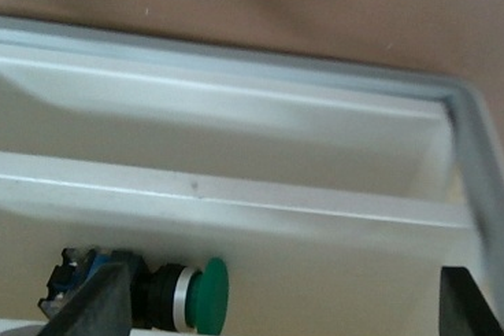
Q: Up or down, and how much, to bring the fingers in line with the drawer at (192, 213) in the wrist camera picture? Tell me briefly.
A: Should be 0.7 cm up.
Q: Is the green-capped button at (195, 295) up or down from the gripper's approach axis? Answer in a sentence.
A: Move the gripper down.
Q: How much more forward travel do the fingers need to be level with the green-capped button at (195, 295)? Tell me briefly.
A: Estimated 7.0 cm.
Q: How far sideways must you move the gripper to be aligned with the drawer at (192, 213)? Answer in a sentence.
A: It's 4.3 cm to the left.
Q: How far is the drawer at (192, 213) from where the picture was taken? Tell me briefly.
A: Somewhere near 22.4 cm.
